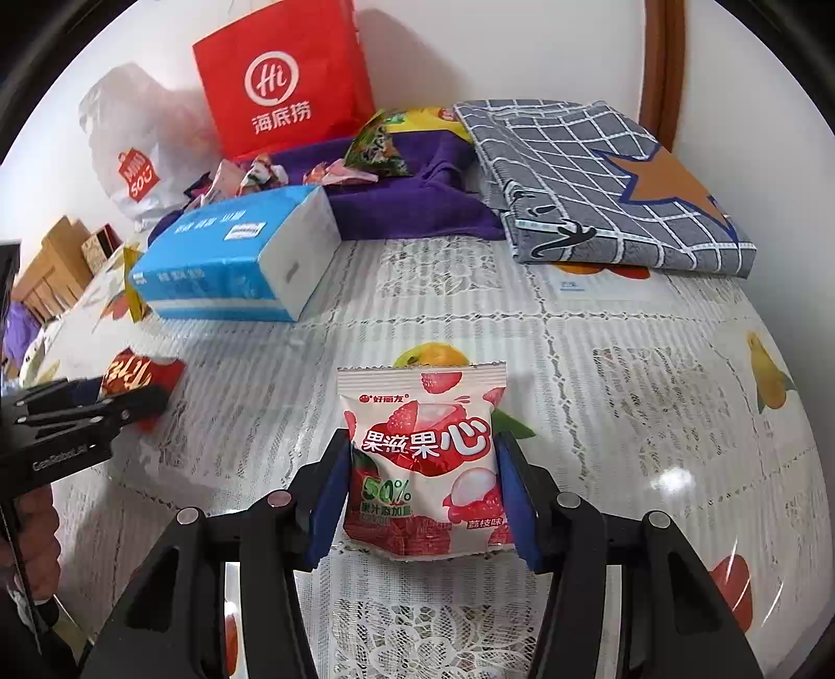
[request] In a horizontally flipped, selfie-style version of this photo, is the red bag at pixel <276, 104> on the left or right? Answer in JSON.
[reply] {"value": "right"}
[request] Which half of the photo could you skip when looking for the part of the grey checked cloth at pixel <581, 185>, left or right? Answer in JSON.
[reply] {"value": "left"}
[request] Which side edge of the frame is the grey checked cloth at pixel <581, 185> farthest from: right or left? Answer in JSON.
[reply] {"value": "left"}
